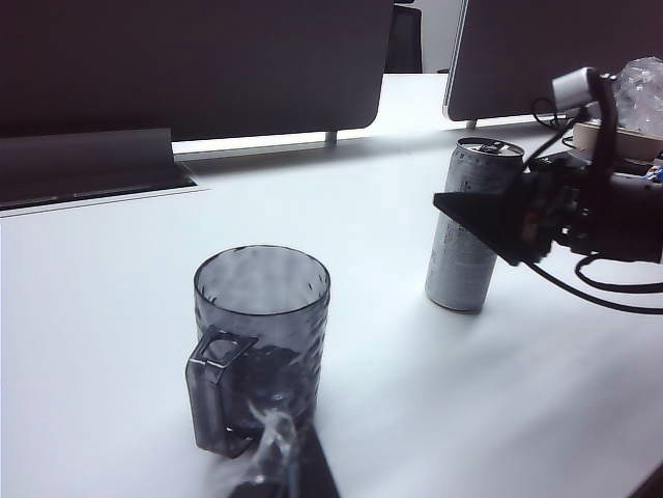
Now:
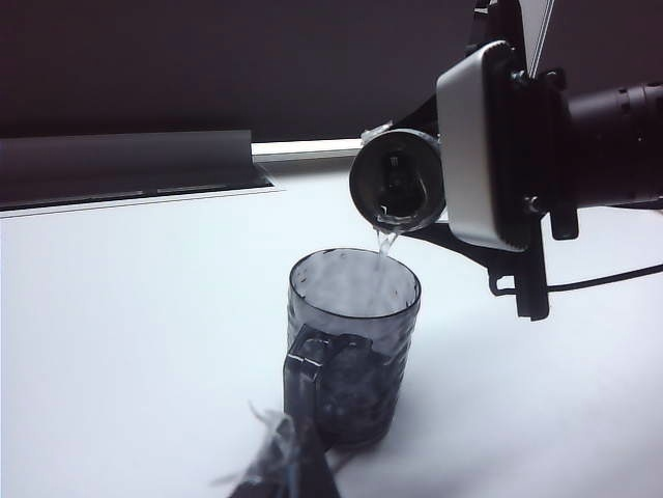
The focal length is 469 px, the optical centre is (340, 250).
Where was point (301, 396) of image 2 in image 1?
[209, 400]
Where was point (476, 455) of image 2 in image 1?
[395, 440]
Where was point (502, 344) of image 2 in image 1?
[424, 329]
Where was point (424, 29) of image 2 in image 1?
[343, 22]
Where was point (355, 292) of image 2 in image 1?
[271, 288]
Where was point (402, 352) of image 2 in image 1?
[315, 345]
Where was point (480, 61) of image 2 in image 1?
moved
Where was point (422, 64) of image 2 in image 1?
[344, 57]
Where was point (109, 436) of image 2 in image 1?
[12, 459]
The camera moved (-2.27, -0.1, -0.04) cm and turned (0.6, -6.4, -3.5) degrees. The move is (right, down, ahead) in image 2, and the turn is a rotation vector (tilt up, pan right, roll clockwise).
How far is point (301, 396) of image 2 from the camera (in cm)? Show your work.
In image 1: (209, 400)
Lens distortion: small
Without the rotation = (209, 400) rotated by (-0.6, 6.4, 3.5) degrees = (255, 395)
Shift in x = 255 - 301 = -46 px
Pixels from centre = 255 - 340 = -85 px
Depth = (focal length × move right - pixels from centre × move ahead) / shift = (469 × (-2.27) - (-85) × (-0.04)) / (-46) = (-1064.63 - 3.4) / (-46) = -1068.03 / (-46) = 23.2 cm
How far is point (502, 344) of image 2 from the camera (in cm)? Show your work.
In image 1: (424, 329)
Lens distortion: small
Without the rotation = (424, 329) rotated by (-0.6, 6.4, 3.5) degrees = (474, 343)
Shift in x = 474 - 502 = -28 px
Pixels from centre = 474 - 340 = 134 px
Depth = (focal length × move right - pixels from centre × move ahead) / shift = (469 × (-2.27) - 134 × (-0.04)) / (-28) = (-1064.63 - (-5.36)) / (-28) = -1059.27 / (-28) = 37.8 cm
